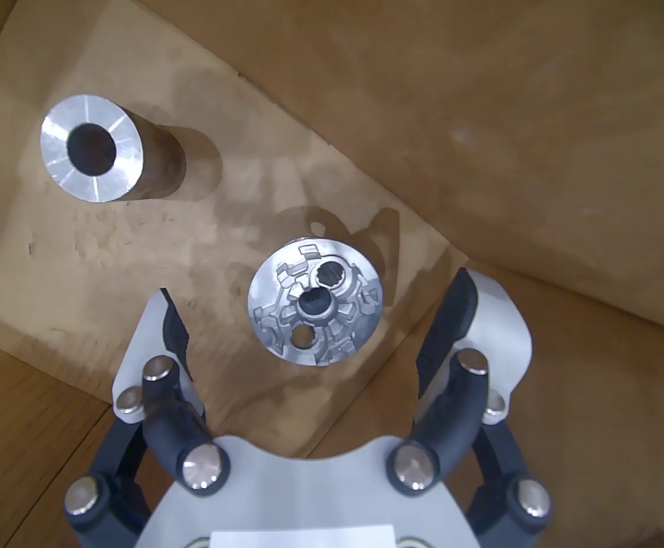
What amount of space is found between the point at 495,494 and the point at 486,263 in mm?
131

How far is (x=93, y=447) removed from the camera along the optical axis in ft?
0.516

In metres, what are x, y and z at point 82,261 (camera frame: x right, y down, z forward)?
(-0.145, -0.006, 0.154)

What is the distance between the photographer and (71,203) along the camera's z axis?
0.473 ft

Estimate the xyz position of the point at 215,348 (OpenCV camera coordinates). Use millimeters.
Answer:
(-76, 50, 183)

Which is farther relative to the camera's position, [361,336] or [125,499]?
[361,336]

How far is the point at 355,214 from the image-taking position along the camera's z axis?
17.1 cm

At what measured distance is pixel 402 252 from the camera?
18.3 cm

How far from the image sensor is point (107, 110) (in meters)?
0.093

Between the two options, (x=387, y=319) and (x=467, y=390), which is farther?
(x=387, y=319)

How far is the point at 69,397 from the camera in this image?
17.0 cm

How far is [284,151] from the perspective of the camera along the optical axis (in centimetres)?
15.4

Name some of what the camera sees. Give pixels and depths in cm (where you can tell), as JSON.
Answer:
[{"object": "metal tube", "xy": [91, 149], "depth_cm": 10.1}, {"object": "splined hub", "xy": [314, 314]}]

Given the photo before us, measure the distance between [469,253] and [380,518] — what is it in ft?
0.511

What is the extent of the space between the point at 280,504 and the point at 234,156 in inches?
5.93

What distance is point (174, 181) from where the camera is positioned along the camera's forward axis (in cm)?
13.9

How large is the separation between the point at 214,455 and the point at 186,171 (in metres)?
0.142
